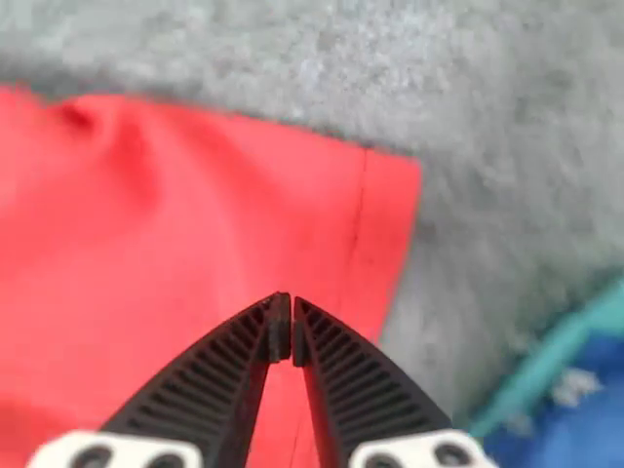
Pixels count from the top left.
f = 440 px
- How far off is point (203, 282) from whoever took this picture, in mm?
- about 151 mm
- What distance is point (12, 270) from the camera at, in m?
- about 0.145 m
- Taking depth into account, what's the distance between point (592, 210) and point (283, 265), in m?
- about 0.117 m
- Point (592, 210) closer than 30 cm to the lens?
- yes
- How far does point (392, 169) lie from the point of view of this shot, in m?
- about 0.154 m
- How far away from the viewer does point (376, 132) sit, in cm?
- about 15.2 cm
